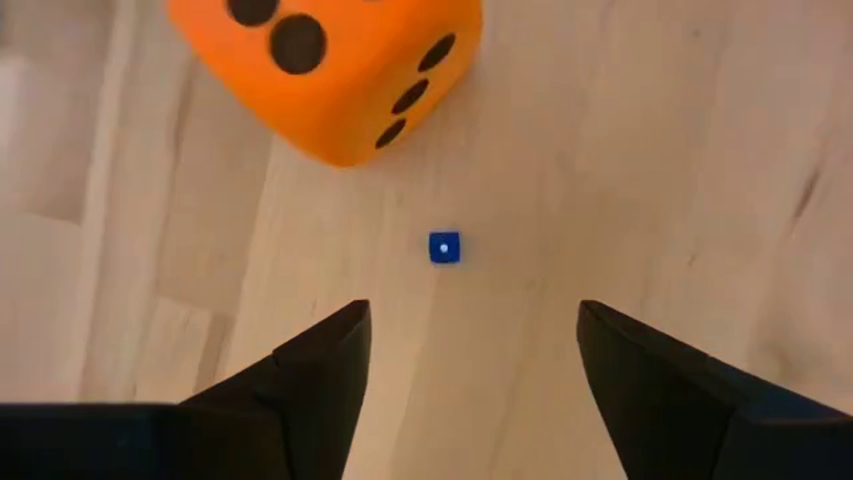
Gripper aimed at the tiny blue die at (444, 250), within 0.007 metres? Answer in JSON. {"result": false}
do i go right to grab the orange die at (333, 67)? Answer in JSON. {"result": false}
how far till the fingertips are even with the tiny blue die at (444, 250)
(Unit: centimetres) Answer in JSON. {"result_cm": 9.7}
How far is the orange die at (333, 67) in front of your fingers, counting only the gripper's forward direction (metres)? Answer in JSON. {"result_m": 0.039}
